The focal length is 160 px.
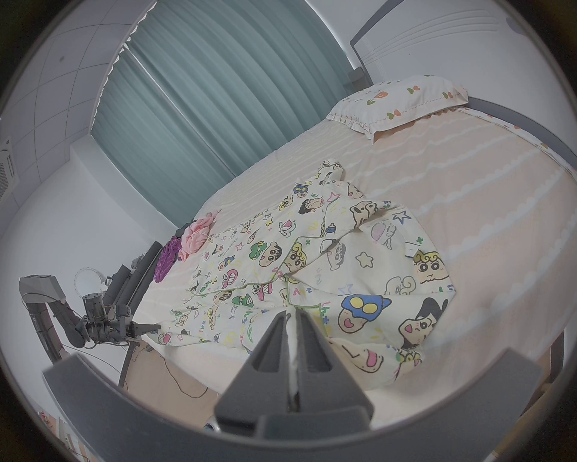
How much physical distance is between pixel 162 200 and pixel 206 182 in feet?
3.320

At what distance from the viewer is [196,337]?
235 millimetres

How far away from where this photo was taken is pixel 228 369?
0.181 meters

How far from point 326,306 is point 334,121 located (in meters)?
0.963

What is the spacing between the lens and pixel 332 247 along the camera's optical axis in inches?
9.14

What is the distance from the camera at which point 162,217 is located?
2282 millimetres

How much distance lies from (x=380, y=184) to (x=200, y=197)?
224.9cm

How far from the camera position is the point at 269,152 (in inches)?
60.56

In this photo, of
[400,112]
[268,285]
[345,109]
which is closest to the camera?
[268,285]

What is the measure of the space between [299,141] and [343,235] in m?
0.931

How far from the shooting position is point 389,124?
33.3 cm

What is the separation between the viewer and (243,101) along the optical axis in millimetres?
1189

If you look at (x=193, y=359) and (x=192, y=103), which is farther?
(x=192, y=103)

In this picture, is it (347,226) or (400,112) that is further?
(400,112)

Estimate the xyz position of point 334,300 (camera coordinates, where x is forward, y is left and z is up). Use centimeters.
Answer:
(15.2, -4.8, -7.2)

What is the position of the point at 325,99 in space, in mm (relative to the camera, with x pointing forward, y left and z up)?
(1155, -341, 1226)

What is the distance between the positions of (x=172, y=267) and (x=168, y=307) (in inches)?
15.12

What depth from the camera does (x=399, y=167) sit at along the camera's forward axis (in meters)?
0.253

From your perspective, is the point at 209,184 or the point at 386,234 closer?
the point at 386,234

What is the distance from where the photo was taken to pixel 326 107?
3.957ft

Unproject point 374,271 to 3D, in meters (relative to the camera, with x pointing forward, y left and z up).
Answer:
(0.165, -0.101, -0.046)

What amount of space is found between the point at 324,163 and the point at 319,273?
1.008 ft

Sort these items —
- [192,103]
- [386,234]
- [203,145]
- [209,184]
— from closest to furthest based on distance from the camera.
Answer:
1. [386,234]
2. [192,103]
3. [203,145]
4. [209,184]
